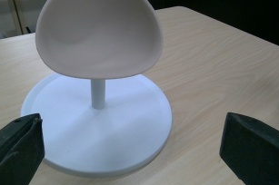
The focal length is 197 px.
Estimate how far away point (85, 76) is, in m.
0.129
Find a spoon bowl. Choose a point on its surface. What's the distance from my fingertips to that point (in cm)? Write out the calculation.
Where the fingertips would meet: pixel (130, 120), depth ≈ 11.2 cm
Spoon bowl: pixel (99, 38), depth ≈ 14.2 cm
Ahead = object depth - fingertip depth = 14.2 - 11.2 = 3.0 cm
Right of the fingertips ≈ -2.0 cm
Down from the fingertips ≈ -5.7 cm
Total distance = √(ahead² + right² + down²) = √(3.0² + (-2.0)² + (-5.7)²) = 6.7 cm
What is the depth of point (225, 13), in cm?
106.8
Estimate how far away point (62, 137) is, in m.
0.233
